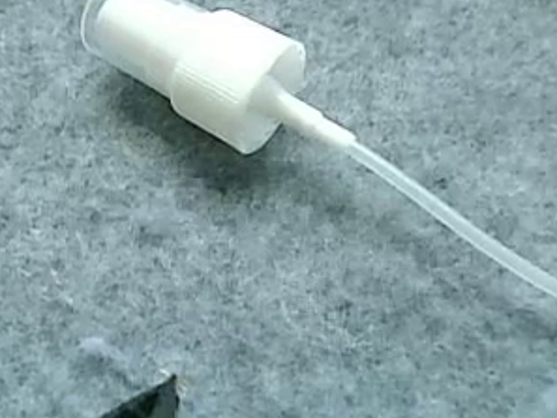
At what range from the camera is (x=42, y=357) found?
0.518 ft

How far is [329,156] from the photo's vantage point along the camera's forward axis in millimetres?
168

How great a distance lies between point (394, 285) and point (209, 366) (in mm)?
37

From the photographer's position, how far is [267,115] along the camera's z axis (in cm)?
15.9

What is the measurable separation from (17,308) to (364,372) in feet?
0.223

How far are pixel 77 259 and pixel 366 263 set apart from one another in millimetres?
56

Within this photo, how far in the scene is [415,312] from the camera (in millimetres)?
156

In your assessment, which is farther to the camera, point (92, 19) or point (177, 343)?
point (92, 19)

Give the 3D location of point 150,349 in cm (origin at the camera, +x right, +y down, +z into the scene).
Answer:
(-2.4, 2.6, 15.7)

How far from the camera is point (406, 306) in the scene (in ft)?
0.512

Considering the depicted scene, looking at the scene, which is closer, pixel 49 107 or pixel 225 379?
pixel 225 379

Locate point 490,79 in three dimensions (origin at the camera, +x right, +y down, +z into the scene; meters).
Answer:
(0.040, -0.024, 0.170)

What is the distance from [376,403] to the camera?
15.0 centimetres

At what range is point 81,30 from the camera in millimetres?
182

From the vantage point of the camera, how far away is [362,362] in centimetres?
15.3

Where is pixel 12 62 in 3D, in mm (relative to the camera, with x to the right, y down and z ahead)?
(-57, -31, 181)

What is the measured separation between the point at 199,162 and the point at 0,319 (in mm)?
50

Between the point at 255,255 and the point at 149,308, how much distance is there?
0.023 meters

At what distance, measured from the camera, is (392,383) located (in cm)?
15.1

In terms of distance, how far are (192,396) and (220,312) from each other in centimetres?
1.7

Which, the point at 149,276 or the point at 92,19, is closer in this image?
the point at 149,276
